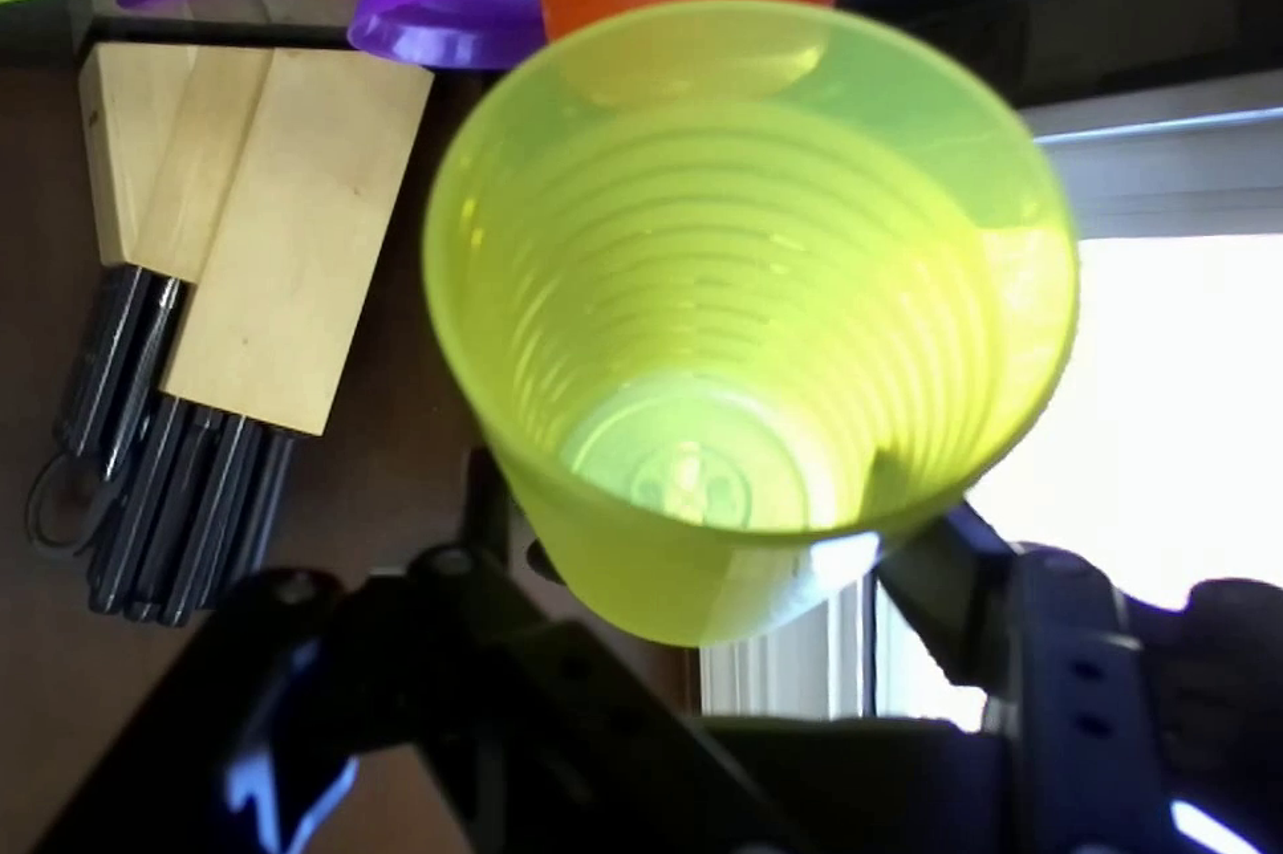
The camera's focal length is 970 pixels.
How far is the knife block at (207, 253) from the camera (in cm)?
52.8
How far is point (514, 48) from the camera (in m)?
0.515
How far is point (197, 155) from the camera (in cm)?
52.0
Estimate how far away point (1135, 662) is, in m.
0.096
